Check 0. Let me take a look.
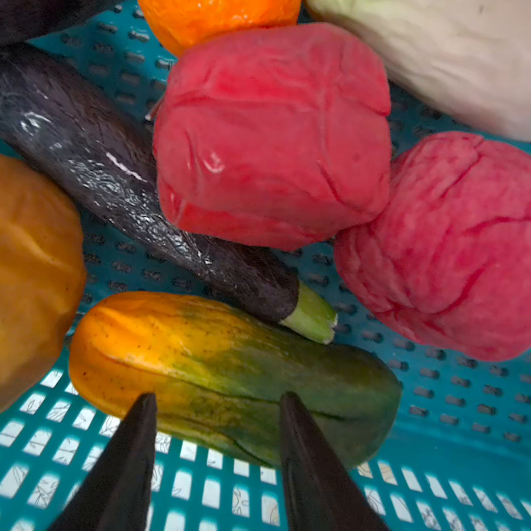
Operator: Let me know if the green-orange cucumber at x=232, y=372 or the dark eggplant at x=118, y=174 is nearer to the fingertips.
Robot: The nearer one: the green-orange cucumber.
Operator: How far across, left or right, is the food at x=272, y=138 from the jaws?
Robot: I'd say 1.6cm to the right.
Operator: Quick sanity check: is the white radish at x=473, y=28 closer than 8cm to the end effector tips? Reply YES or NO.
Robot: NO
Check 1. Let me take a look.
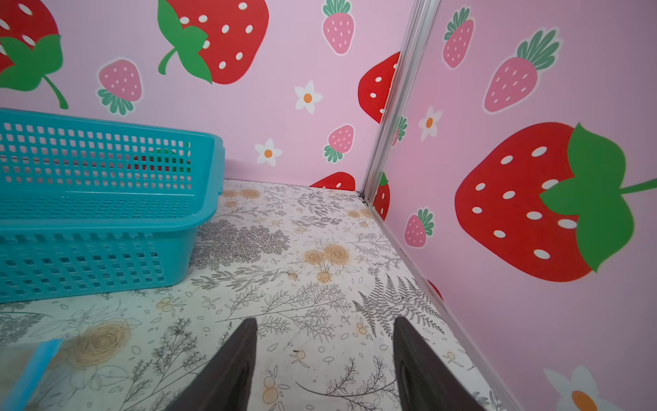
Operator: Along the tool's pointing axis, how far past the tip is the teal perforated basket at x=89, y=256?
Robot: About 10.2cm along the axis.
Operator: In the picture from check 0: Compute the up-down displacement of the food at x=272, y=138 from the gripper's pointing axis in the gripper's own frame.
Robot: Nudge it 6.6cm up.
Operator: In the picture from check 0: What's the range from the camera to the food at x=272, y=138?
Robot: I'd say 9.0cm.
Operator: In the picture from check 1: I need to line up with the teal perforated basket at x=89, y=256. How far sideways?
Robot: Roughly 20.7cm to the left.
